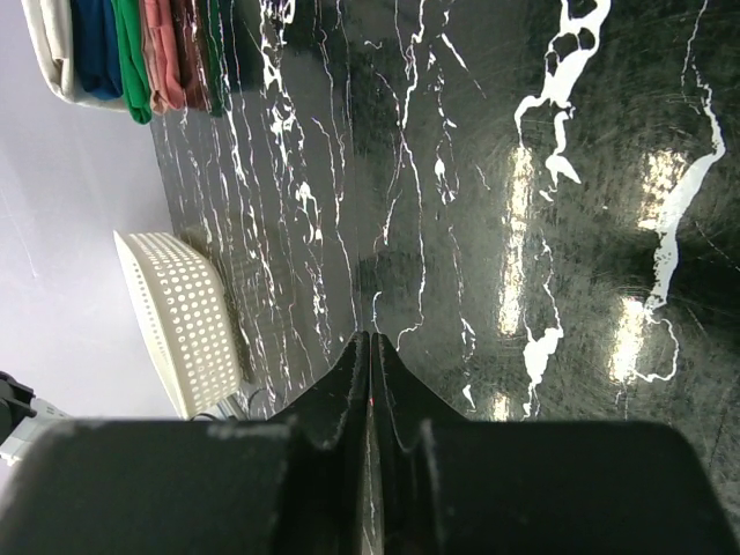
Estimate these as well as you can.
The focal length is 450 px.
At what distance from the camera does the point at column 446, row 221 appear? 19.5 centimeters
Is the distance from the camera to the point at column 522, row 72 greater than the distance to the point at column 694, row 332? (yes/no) Yes
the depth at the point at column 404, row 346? 25.2 centimeters
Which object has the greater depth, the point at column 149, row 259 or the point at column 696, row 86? The point at column 149, row 259
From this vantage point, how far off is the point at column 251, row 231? 42.1 centimeters
